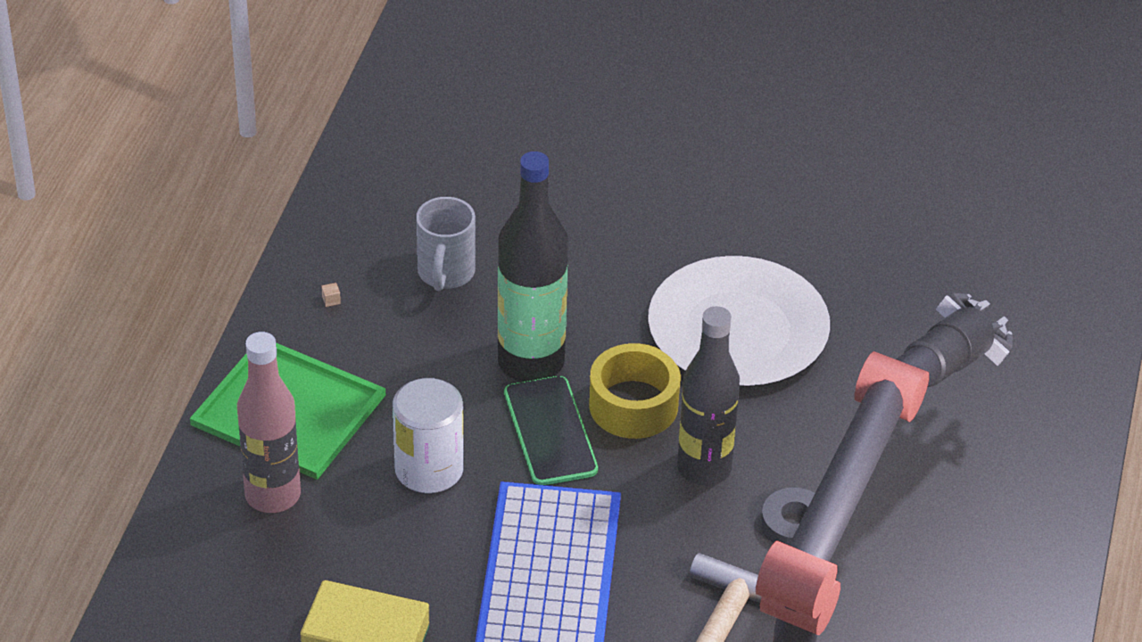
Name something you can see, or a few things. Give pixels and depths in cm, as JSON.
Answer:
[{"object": "plate", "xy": [758, 308], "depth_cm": 326.9}]

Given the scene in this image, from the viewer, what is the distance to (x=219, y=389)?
315.1cm

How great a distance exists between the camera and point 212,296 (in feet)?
14.539

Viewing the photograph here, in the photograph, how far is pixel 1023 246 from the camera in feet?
11.013

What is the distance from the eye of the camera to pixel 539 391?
3162mm

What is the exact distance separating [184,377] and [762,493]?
4.824 ft

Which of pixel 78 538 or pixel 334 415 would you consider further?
pixel 78 538

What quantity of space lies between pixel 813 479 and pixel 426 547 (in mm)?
430

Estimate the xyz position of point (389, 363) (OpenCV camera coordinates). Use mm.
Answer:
(-205, 48, 3200)

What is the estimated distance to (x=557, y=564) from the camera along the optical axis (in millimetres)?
2976

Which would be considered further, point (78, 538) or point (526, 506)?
point (78, 538)

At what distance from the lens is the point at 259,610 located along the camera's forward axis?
2946 mm

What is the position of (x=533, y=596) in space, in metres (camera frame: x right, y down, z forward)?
(-0.039, 0.286, 2.946)

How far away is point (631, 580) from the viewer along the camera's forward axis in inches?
117.55

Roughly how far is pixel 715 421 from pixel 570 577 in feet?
0.746

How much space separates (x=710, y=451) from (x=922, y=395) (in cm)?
24.9

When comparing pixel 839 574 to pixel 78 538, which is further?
pixel 78 538

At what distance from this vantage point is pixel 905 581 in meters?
2.992
